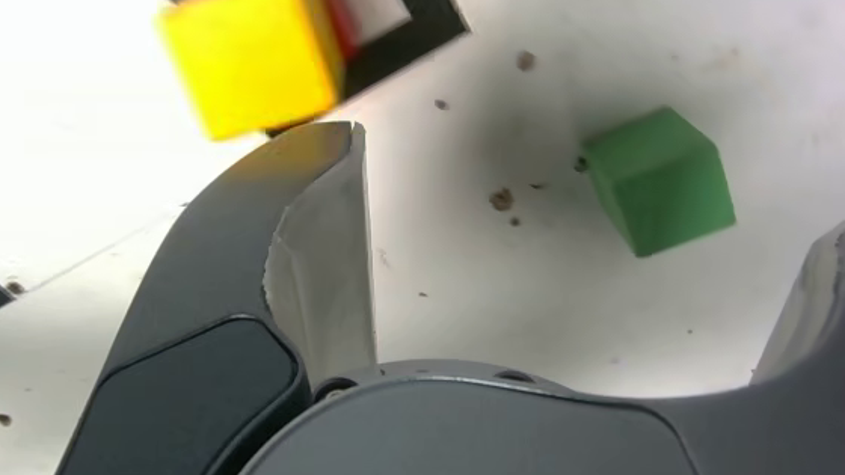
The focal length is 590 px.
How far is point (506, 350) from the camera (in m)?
0.316
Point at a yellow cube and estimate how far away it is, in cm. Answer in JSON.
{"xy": [252, 50], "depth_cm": 16.1}
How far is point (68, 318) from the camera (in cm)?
31.3
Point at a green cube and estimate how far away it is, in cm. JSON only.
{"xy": [660, 181], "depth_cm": 22.0}
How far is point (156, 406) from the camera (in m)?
0.066
